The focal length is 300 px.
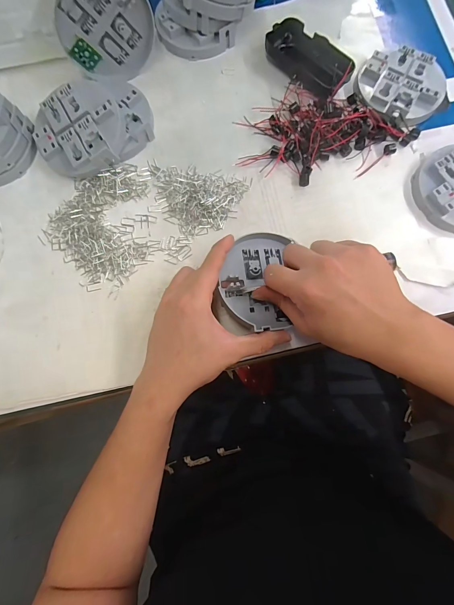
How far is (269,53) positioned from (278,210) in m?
0.203

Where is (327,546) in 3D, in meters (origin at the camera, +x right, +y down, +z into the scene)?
(0.109, 0.264, 0.330)

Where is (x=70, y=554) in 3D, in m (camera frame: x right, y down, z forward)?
(-0.145, 0.233, 0.282)

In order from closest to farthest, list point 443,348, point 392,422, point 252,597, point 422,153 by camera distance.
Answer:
point 443,348
point 252,597
point 422,153
point 392,422

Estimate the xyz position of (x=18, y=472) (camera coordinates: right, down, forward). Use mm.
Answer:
(-679, 552, 990)

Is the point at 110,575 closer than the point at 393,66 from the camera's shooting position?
Yes

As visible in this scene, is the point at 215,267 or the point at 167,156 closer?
the point at 215,267

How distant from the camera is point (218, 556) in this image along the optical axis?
1.047ft

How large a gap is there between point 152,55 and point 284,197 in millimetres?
258

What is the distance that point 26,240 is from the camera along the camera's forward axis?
348 mm

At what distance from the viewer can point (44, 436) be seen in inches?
40.37

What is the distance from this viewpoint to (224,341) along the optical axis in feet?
0.902

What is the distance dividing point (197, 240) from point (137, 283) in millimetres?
83

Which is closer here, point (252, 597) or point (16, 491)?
point (252, 597)

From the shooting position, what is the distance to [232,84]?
1.267ft

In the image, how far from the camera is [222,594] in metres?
0.304

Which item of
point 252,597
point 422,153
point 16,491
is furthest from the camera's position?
point 16,491

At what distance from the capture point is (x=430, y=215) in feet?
1.129

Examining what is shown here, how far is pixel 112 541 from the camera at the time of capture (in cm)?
27.8

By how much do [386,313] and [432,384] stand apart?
2.55 inches

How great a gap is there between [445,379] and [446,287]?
0.143 m

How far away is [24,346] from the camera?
32.1 centimetres

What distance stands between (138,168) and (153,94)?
0.343 ft
